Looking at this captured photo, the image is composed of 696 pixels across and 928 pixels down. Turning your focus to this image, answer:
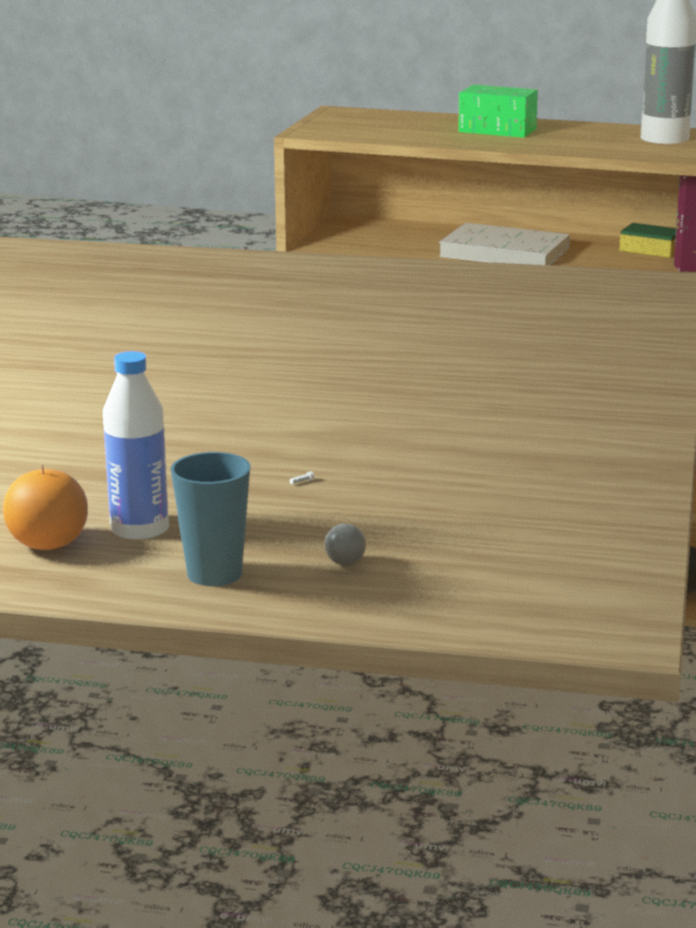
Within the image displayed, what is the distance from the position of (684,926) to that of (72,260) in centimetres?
125.8

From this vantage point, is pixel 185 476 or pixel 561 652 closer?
pixel 561 652

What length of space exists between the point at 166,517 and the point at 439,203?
4.785 ft

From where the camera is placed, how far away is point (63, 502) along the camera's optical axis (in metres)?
1.747

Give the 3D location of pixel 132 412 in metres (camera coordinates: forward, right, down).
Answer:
(1.755, -0.206, -0.049)

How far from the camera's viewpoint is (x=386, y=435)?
2.046m

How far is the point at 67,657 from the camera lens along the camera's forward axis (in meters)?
2.958

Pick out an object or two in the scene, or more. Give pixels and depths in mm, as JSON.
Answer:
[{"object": "bottle", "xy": [135, 452], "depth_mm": 1768}]

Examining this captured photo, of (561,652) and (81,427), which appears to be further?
(81,427)

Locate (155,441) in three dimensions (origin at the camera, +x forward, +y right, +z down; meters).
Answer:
(1.775, -0.186, -0.021)

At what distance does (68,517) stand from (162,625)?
0.175m

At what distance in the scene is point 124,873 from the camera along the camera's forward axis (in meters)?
2.423

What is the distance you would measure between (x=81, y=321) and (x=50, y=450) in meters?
0.441

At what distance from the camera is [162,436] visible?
1785mm

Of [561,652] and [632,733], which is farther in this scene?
[632,733]

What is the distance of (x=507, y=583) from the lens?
5.615 feet

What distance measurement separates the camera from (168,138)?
5395mm

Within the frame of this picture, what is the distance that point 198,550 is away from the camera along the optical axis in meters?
1.693
